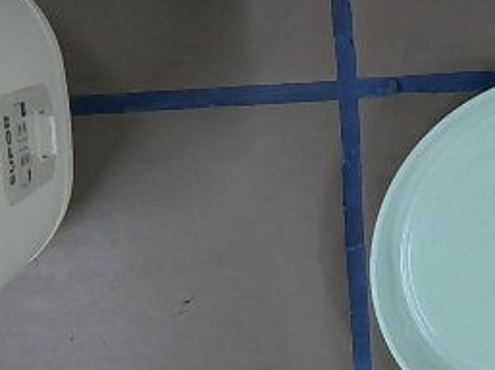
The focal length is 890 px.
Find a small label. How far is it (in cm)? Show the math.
Position in the image: (26, 112)
Edges: (22, 89), (32, 188)
Span in the image = sqrt((32 - 22)^2 + (188 - 89)^2) = 100 px
Actual span: about 4.1 cm
Depth = focal length * actual span / span in the image = 890 * 4.1 / 100 = 36.5 cm
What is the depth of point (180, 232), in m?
0.476
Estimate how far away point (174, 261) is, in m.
0.480
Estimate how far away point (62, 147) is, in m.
0.413
